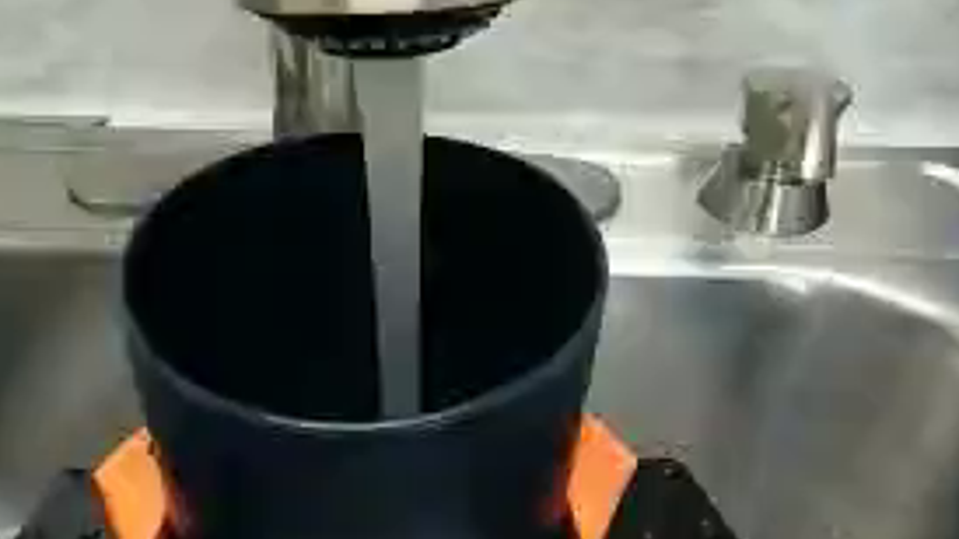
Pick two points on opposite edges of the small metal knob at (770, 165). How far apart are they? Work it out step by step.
Physical span ≈ 7.2 cm
Edge pixels: (756, 236), (790, 68)
Apparent span = √((790 − 756)² + (236 − 68)²) = 171 px
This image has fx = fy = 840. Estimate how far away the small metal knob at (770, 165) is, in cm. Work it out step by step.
Depth = focal length × physical span / apparent span = 840 × 7.2 / 171 = 35.4 cm
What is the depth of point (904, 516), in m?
0.358
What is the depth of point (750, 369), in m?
0.368
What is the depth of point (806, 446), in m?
0.374
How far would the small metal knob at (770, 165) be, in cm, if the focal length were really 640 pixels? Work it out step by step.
Depth = focal length × physical span / apparent span = 640 × 7.2 / 171 = 26.9 cm
